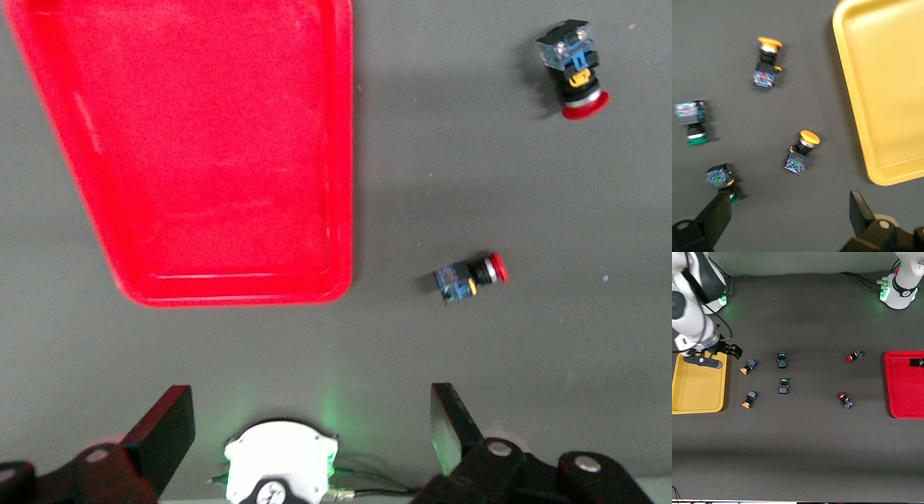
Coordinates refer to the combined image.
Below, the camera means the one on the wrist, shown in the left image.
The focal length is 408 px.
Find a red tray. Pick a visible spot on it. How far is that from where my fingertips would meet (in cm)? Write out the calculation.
Where the fingertips would meet: pixel (314, 410), depth ≈ 16.4 cm
Red tray: pixel (211, 157), depth ≈ 40.5 cm
Ahead = object depth - fingertip depth = 40.5 - 16.4 = 24.1 cm
Right of the fingertips ≈ -11.7 cm
Down from the fingertips ≈ -16.1 cm
Straight-line distance = √(ahead² + right² + down²) = √(24.1² + (-11.7)² + (-16.1)²) = 31.3 cm
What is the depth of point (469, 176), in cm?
42.2
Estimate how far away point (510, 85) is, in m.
0.373
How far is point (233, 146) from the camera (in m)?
0.399
